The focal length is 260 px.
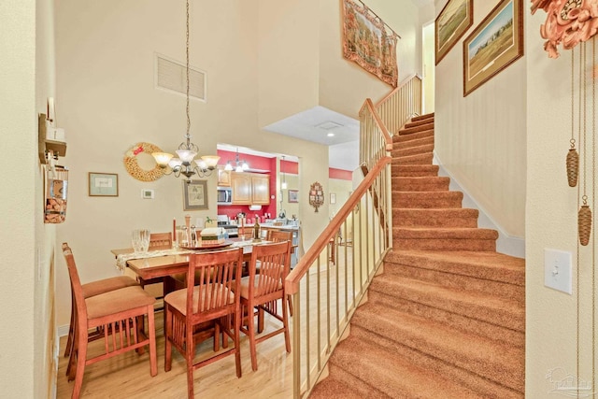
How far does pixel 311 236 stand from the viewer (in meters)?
5.40

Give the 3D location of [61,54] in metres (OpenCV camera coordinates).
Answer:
(-2.58, -1.57, 2.81)

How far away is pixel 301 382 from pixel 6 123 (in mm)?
2092

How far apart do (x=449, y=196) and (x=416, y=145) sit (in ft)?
5.27

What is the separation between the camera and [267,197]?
26.0 ft

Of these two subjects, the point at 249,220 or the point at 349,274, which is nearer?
the point at 349,274

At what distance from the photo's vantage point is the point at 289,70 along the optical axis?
394 cm

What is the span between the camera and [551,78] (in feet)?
2.75

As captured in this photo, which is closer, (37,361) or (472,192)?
(37,361)

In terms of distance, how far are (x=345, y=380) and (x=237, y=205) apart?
6051 millimetres

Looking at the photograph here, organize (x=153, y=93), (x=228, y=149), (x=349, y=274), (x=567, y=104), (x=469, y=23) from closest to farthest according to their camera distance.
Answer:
(x=567, y=104) → (x=469, y=23) → (x=153, y=93) → (x=349, y=274) → (x=228, y=149)

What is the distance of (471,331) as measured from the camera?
5.58 feet

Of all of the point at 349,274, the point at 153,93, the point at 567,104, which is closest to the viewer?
the point at 567,104

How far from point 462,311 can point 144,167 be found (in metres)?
3.67

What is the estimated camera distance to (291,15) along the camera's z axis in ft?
12.7

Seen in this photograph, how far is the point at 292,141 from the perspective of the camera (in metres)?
5.07

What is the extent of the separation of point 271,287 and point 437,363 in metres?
1.44

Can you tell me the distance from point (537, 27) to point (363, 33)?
4.07 meters

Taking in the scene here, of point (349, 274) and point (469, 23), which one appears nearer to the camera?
point (469, 23)

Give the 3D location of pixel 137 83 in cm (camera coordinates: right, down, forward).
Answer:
(-205, -148, 330)

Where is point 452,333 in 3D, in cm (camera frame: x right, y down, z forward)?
(102, 88, 172)

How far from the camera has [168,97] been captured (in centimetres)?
354

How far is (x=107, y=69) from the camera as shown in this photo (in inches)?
122
